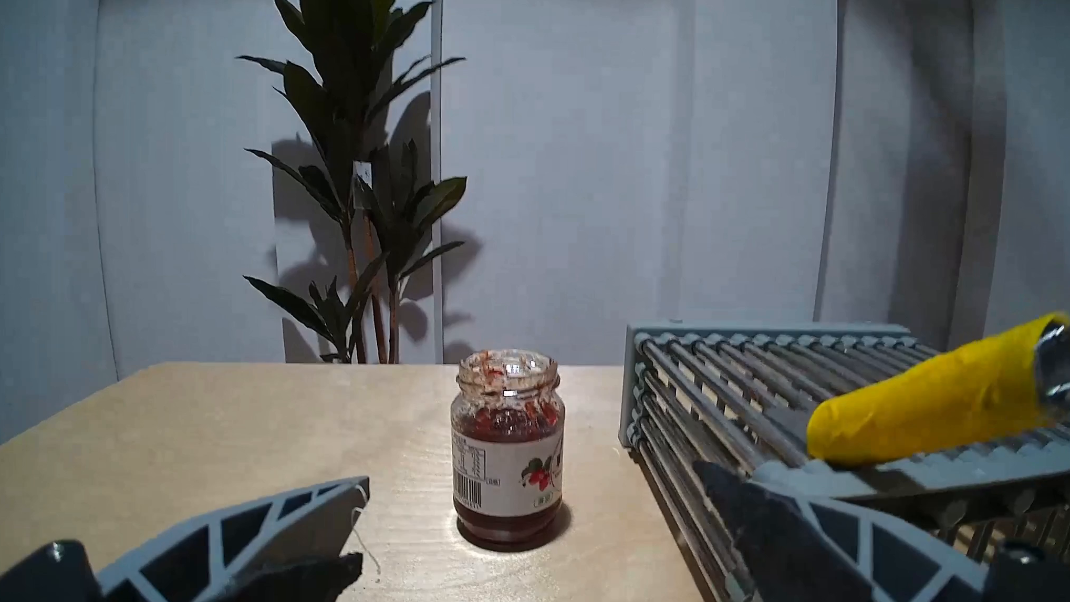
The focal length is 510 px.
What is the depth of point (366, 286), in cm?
137.2
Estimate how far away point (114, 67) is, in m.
1.511
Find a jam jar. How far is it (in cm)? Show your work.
Pixel: (506, 411)
Edges: (453, 447), (562, 447)
Apparent size = 562 - 453 = 109 px
Physical size ≈ 5.3 cm
Depth = focal length · physical size / apparent size = 510 · 5.3 / 109 = 24.8 cm
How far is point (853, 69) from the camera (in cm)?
172.3
